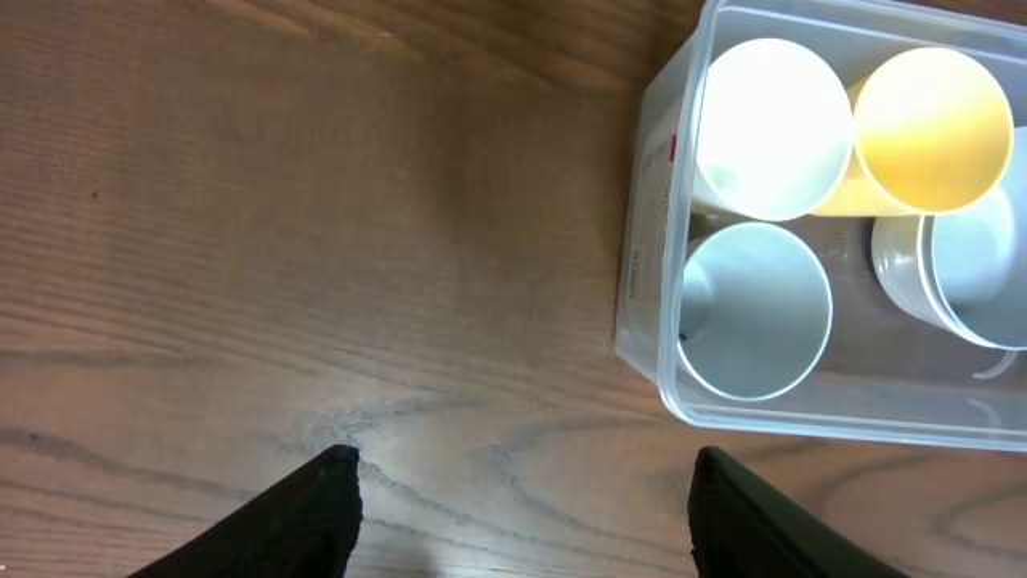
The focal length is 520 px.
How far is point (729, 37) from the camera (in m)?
0.227
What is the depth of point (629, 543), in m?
0.314
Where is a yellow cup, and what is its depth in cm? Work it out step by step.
Location: (933, 114)
Opposite edges: (913, 50), (913, 212)
Span in pixels = 212 - 50 = 162 px
Real span ≈ 7.2 cm
Depth = focal length * real span / span in pixels = 520 * 7.2 / 162 = 23.1 cm
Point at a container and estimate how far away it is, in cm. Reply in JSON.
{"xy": [904, 386], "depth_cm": 33.5}
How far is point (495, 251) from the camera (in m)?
0.296
